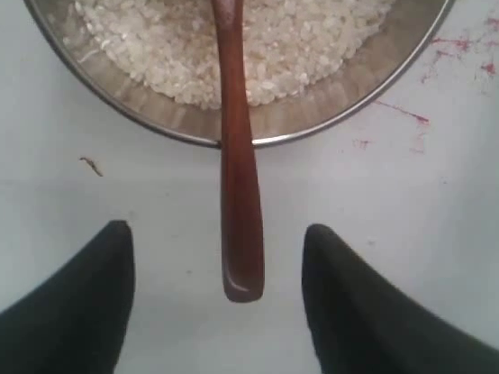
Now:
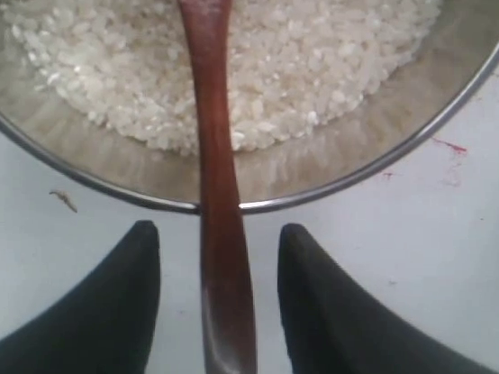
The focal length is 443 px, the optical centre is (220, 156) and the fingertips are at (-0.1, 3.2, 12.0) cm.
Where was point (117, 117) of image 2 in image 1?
[152, 76]
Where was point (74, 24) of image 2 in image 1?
[122, 1]
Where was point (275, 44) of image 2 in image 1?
[274, 19]
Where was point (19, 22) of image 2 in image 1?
out of view
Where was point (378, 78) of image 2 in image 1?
[354, 46]
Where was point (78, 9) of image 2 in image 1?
out of view
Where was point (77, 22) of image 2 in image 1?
out of view
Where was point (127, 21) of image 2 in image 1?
[161, 0]
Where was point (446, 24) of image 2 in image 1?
[403, 2]
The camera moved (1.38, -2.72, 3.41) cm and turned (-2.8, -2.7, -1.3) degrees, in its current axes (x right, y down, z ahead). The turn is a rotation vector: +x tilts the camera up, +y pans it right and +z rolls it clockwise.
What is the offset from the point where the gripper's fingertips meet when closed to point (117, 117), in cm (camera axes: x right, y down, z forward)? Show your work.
In image 1: (152, 76)
Lens distortion: small
Without the rotation = (152, 76) rotated by (2.8, 2.7, 1.3) degrees = (175, 53)
Parallax in y = 53 - 117 = -64 px
Pixels from centre = 53 - 156 = -103 px
Depth = (focal length * move down - pixels from centre * move ahead) / parallax = (443 * (-2.72) - (-103) * 3.41) / (-64) = (-1204.96 - (-351.23)) / (-64) = -853.73 / (-64) = 13.3 cm
Right of the camera = (x - centre x) * depth / focal length = (117 - 220) * 13.3 / 443 = -3.1 cm
Down from the camera = (y - centre y) * depth / focal length = (117 - 156) * 13.3 / 443 = -1.2 cm
From the fingertips = (right, down, depth) - fingertips = (-3.1, -1.2, 13.3) - (-0.1, 3.2, 12.0) = (-3.0, -4.4, 1.3) cm
Between the fingers? no
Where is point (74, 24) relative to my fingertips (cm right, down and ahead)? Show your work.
In image 1: (122, 1)
Lens distortion: small
Without the rotation = (122, 1) rotated by (2.8, 2.7, 1.3) degrees = (146, -24)
Parallax in x = 146 - 74 = 72 px
Pixels from centre = 146 - 220 = -74 px
Depth = (focal length * move right - pixels from centre * move ahead) / parallax = (443 * 1.38 - (-74) * 3.41) / 72 = (611.34 - (-252.34)) / 72 = 863.68 / 72 = 12.0 cm
Right of the camera = (x - centre x) * depth / focal length = (74 - 220) * 12.0 / 443 = -4.0 cm
Down from the camera = (y - centre y) * depth / focal length = (24 - 156) * 12.0 / 443 = -3.6 cm
From the fingertips = (right, down, depth) - fingertips = (-4.0, -3.6, 12.0) - (-0.1, 3.2, 12.0) = (-3.9, -6.8, 0.0) cm
Between the fingers? no
